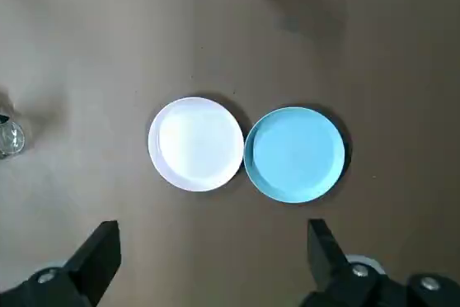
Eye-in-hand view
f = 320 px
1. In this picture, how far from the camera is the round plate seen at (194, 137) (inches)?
It's roughly 24.2 in from the lens.
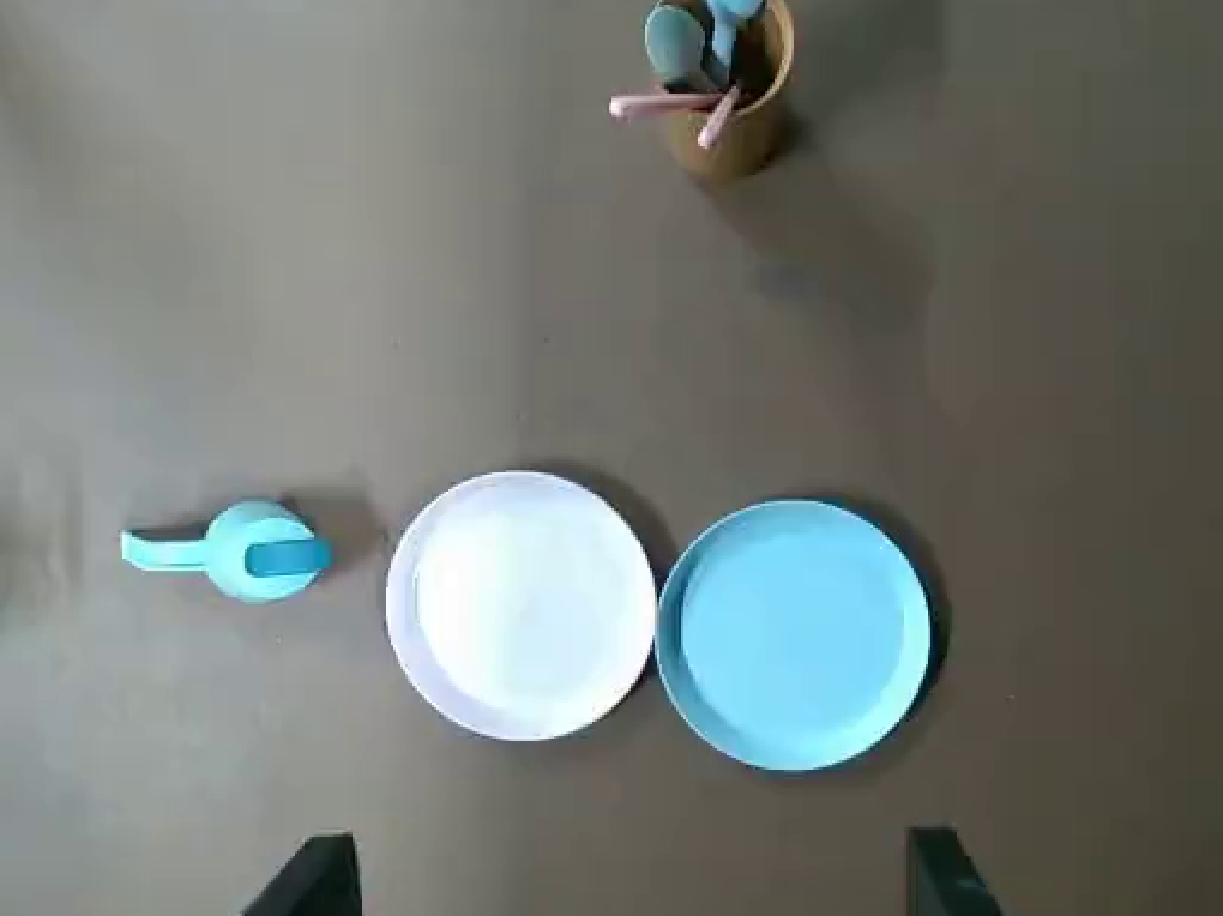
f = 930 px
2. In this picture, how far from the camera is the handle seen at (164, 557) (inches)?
It's roughly 23.5 in from the lens.
